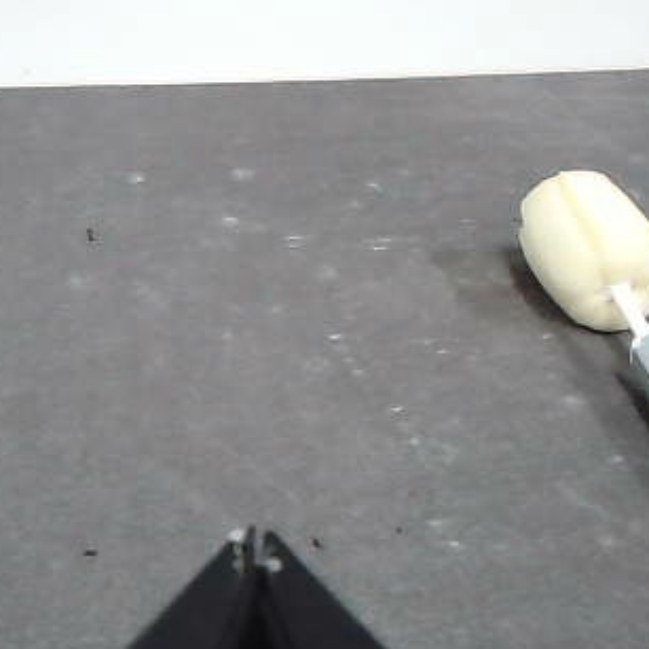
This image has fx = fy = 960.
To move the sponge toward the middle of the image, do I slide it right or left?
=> left
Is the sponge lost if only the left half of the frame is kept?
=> yes
